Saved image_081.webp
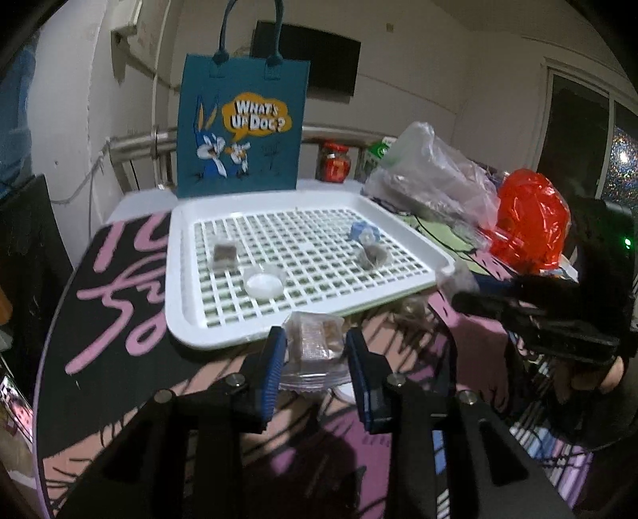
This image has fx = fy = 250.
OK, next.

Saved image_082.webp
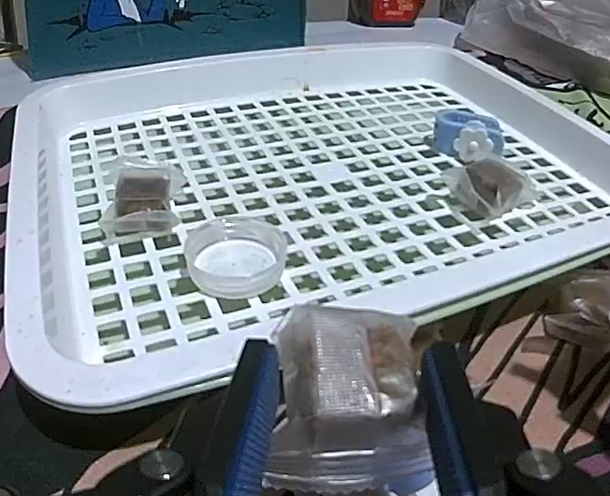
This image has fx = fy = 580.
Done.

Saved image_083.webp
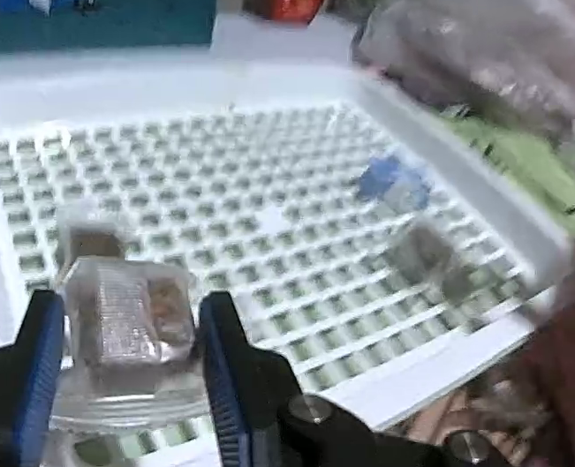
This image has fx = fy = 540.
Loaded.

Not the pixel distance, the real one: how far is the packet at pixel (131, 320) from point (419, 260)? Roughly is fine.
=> 0.19 metres
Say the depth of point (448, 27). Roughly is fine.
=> 0.49 metres
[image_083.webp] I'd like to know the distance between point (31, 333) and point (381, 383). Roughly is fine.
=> 0.13 metres
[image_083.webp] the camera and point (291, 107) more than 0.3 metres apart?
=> Yep
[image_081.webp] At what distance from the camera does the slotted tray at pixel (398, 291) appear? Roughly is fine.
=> 0.21 metres
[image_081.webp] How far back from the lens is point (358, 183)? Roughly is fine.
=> 0.66 metres
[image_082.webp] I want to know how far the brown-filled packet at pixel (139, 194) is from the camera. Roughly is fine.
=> 0.25 metres
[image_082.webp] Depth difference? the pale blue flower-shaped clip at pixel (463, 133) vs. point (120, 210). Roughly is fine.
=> 0.07 metres
